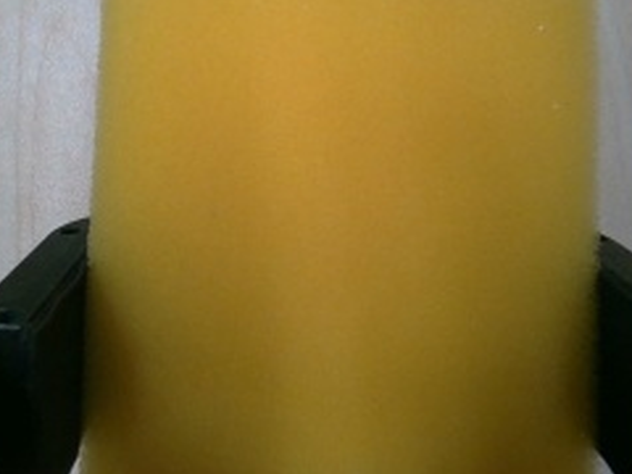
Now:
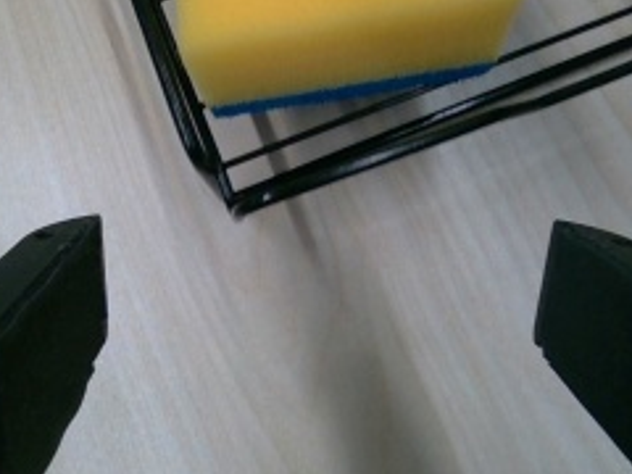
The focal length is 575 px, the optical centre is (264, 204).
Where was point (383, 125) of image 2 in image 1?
out of view
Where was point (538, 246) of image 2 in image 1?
out of view
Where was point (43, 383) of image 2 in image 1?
on the gripper
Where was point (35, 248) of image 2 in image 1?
on the gripper
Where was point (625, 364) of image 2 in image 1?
on the gripper
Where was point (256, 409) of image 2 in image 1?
out of view
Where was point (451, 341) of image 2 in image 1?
out of view
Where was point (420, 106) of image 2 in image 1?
out of view
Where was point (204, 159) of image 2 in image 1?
out of view
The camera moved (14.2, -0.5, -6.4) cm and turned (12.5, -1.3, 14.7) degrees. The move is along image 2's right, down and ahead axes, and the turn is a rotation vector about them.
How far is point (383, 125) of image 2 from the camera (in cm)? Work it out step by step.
Match in image 1: out of view, so can't triangulate
Depth by eye ≈ 17.7 cm
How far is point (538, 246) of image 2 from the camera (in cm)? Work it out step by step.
Match in image 1: out of view, so can't triangulate
Depth by eye ≈ 16.2 cm
